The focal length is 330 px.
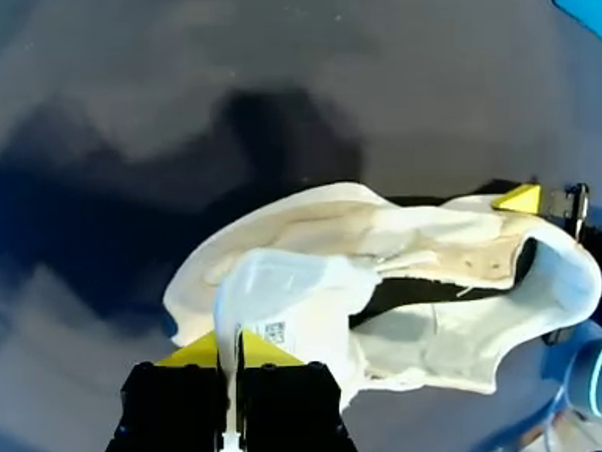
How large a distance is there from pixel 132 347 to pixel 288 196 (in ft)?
0.543

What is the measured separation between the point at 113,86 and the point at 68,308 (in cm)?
17.0

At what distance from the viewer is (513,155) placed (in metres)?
0.254

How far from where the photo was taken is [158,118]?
187 millimetres

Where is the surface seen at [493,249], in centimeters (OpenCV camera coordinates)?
(14.6, 1.9, 21.8)

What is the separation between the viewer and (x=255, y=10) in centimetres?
18.4

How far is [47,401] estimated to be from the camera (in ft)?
0.706

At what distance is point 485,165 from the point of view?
24.8 cm

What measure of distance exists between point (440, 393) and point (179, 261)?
0.982 ft

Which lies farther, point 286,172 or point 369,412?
point 369,412

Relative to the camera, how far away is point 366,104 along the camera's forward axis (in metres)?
0.214

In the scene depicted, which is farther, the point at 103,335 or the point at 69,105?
the point at 103,335

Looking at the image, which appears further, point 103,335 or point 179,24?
point 103,335

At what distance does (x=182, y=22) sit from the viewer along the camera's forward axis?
175 mm

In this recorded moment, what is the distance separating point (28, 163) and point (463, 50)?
348 mm

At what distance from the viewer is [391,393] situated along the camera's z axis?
11.19 inches

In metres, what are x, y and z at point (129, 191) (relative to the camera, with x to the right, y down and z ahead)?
(-0.111, -0.022, 0.194)

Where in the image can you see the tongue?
(285,293)
